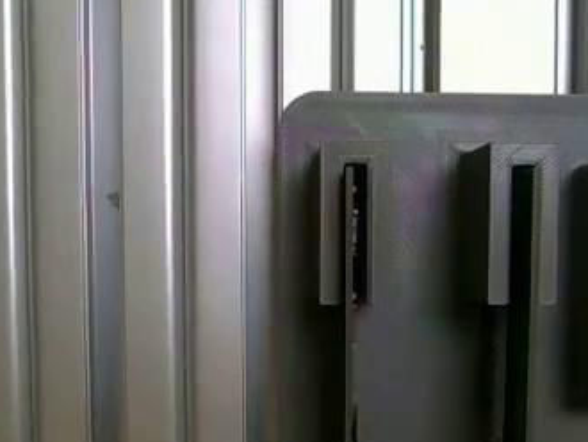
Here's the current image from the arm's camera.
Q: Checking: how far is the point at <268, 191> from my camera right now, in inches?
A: About 7.2in.
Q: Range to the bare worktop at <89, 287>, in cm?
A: About 18.2cm.
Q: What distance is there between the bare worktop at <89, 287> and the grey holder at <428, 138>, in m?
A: About 0.094m.
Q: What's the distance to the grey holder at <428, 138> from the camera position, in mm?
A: About 176mm.
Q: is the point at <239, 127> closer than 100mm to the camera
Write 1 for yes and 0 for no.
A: 0
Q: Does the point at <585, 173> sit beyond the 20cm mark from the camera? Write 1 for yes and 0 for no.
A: 0
